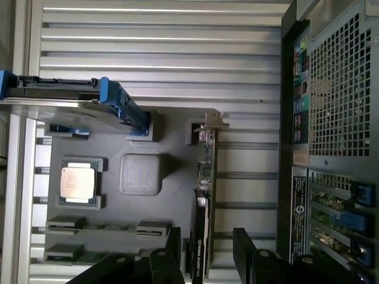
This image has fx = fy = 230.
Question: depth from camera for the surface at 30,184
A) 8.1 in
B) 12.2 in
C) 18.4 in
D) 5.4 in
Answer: B

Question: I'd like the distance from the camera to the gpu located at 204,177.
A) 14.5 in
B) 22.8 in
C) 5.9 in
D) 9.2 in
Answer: D

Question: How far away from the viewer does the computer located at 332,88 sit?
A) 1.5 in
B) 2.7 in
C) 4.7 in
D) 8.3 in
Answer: D

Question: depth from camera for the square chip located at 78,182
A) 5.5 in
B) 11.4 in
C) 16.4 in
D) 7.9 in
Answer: B

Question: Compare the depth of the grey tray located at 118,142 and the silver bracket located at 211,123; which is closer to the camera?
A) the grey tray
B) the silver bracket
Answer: B

